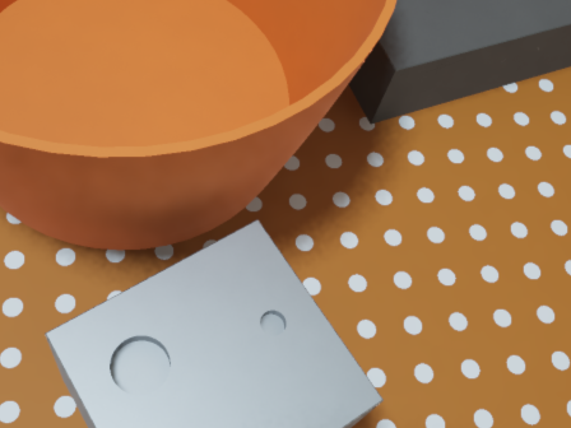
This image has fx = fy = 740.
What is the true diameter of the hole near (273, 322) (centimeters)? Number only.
0.9

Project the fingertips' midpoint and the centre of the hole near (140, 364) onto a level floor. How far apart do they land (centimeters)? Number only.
4.6

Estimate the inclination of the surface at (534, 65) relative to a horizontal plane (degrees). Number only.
90

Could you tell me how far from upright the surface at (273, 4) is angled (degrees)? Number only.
12

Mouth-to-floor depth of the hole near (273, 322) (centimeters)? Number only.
0.4

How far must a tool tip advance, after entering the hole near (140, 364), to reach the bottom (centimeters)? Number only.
0.6

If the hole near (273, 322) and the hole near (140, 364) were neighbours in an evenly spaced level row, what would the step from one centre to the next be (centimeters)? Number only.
4.8

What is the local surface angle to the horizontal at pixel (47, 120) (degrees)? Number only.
0

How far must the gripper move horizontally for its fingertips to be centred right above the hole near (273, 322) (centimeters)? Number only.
7.2

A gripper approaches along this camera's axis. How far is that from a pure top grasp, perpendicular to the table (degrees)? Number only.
28

